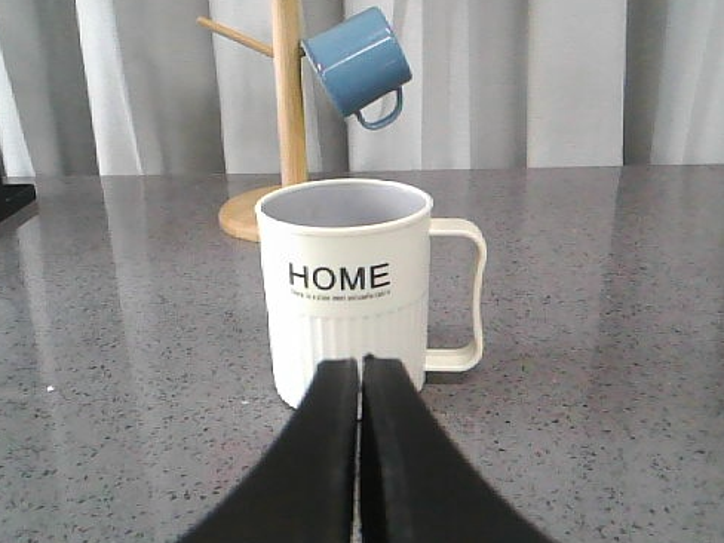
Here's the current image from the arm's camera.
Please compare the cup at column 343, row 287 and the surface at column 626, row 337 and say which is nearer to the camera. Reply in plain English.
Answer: The cup at column 343, row 287, I think.
